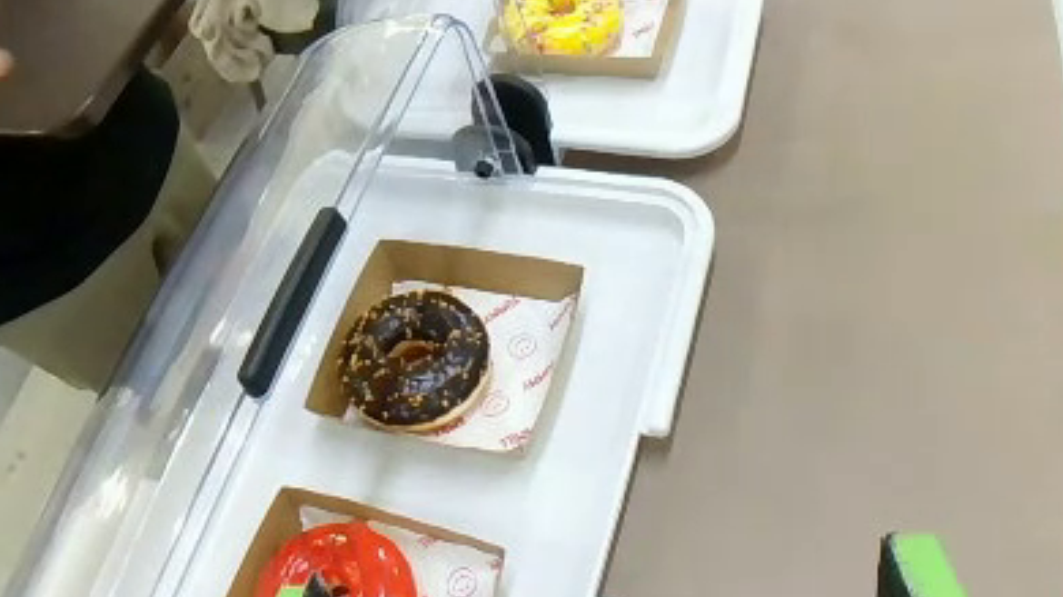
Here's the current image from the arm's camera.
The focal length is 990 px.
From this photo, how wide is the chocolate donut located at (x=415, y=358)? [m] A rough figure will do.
Approx. 0.09 metres.

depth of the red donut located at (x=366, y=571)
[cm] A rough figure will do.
Approx. 50 centimetres.

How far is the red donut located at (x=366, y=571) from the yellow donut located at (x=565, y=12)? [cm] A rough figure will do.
Approx. 45 centimetres.

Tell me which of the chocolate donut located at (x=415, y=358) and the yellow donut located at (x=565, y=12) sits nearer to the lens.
The chocolate donut.

